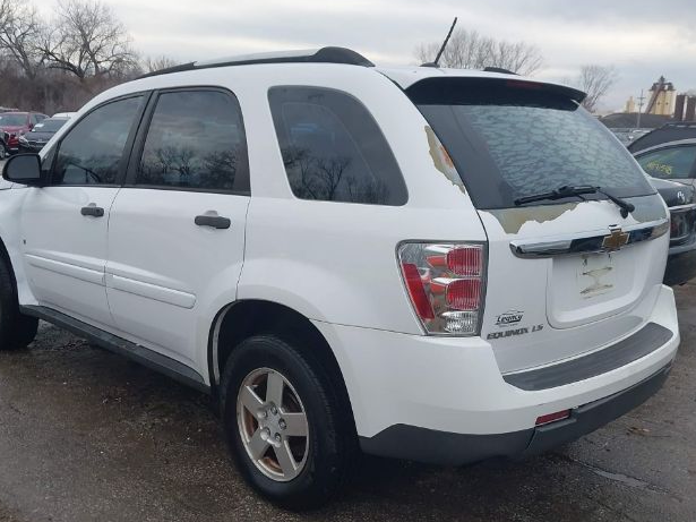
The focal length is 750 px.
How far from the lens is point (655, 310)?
3.48 m

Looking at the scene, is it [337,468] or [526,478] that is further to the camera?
[526,478]

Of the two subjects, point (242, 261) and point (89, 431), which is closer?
point (242, 261)

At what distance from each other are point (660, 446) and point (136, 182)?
3.07 m

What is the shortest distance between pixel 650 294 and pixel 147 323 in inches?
95.1

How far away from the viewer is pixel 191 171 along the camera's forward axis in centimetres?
355

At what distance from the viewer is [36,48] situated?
66450 millimetres

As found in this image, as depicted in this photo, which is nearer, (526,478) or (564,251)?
(564,251)

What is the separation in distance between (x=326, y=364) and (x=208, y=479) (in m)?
1.00

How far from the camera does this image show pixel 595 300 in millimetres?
2986

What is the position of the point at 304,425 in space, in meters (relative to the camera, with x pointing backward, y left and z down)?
(-2.98, 0.17, 0.66)

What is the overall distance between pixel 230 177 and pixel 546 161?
1.35 metres

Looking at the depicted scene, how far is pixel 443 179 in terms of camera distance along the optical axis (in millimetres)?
2649

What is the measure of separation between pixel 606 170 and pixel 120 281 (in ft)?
7.99

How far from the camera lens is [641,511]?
127 inches

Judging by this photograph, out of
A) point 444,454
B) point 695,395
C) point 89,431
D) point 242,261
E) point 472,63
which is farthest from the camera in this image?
point 472,63

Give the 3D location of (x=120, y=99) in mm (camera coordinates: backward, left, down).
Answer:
(-4207, 1267, -900)

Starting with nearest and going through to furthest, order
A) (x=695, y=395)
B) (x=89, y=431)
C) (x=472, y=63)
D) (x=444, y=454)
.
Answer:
1. (x=444, y=454)
2. (x=89, y=431)
3. (x=695, y=395)
4. (x=472, y=63)

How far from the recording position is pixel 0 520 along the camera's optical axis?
121 inches

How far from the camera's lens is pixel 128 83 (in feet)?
14.1

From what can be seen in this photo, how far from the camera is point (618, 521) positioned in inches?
124

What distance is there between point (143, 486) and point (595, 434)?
7.82ft

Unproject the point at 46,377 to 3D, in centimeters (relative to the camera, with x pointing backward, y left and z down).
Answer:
(-478, 194, 75)
